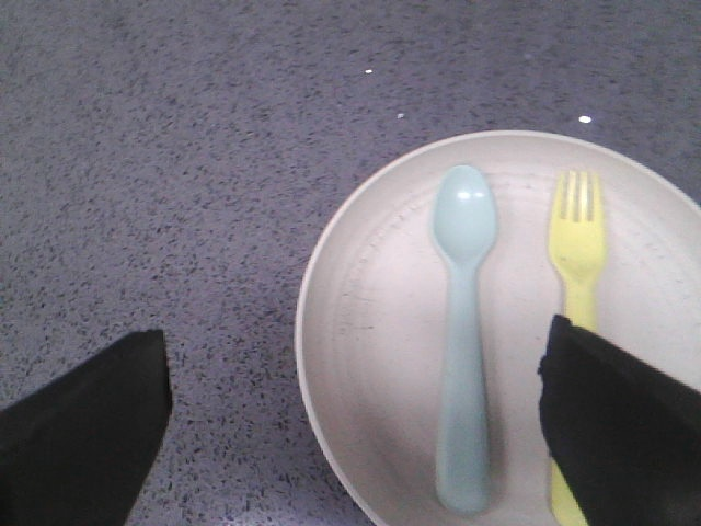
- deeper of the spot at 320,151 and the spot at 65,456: spot at 320,151
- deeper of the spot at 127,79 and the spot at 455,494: spot at 127,79
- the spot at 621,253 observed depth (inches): 10.4
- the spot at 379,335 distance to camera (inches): 10.4
